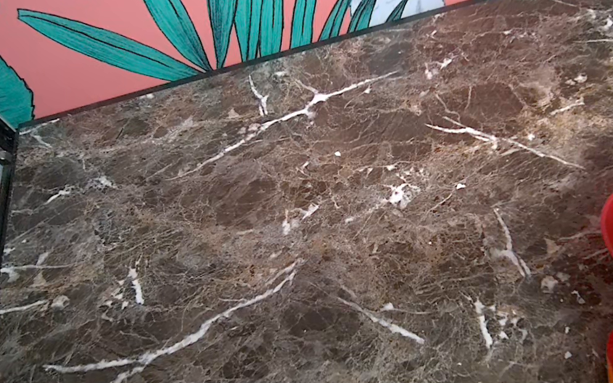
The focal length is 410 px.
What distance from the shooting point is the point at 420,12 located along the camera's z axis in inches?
23.03

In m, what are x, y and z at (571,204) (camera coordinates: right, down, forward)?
(0.263, 0.011, 0.376)

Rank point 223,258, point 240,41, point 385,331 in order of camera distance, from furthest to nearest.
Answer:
point 240,41
point 223,258
point 385,331

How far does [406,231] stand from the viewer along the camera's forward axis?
398mm

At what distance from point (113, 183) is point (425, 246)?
357mm

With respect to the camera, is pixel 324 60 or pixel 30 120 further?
pixel 30 120

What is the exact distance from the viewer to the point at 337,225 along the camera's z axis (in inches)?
16.48

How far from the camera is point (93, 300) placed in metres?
0.43

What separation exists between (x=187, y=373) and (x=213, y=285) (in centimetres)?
7.7

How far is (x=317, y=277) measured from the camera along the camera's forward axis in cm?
39.1

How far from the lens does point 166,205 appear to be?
1.570 feet

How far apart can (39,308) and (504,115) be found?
0.52m

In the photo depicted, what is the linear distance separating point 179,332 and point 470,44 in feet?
1.53

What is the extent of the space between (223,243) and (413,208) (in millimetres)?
194

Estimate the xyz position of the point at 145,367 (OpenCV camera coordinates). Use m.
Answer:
(-0.136, 0.145, 0.379)

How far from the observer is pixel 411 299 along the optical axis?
14.18 inches

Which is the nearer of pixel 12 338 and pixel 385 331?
pixel 385 331

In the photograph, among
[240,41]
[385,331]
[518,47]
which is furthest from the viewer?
[240,41]

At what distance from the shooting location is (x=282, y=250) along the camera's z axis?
415 millimetres

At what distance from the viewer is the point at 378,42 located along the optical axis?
1.855 feet

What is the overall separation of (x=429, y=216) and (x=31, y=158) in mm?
481

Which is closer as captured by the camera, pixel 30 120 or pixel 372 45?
pixel 372 45

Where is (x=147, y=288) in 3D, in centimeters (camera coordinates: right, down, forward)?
(-14.8, 8.9, 42.4)
